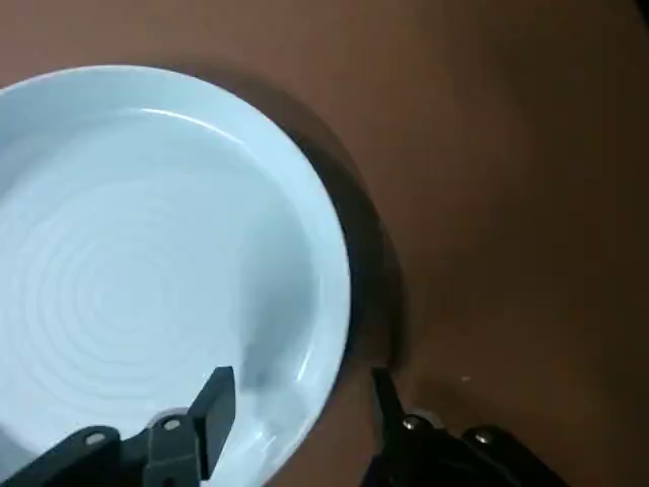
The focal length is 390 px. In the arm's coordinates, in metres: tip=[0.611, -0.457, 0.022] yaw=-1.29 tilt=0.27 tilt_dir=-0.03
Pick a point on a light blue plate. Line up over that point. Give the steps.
Light blue plate: pixel (152, 264)
Going straight down, the gripper lands at: (304, 382)
Gap right in the picture ≈ -0.062 m
Gap up in the picture ≈ 0.048 m
Picture right, in the arm's axes = (cos(yaw), sin(yaw)) = (cos(-1.29), sin(-1.29)) = (0.277, -0.961)
Picture up, in the arm's axes = (-sin(yaw), cos(yaw)) = (0.961, 0.277)
Move = gap right × picture right + gap up × picture up = -0.062 × (0.277, -0.961) + 0.048 × (0.961, 0.277) = (0.029, 0.073) m
New position = tip + move = (0.611, -0.457) + (0.029, 0.073) = (0.640, -0.384) m
Distance to move = √(0.029² + 0.073²) = 0.079 m
Lined up to begin with (within 0.02 m)? 0.079 ≥ 0.02, so no
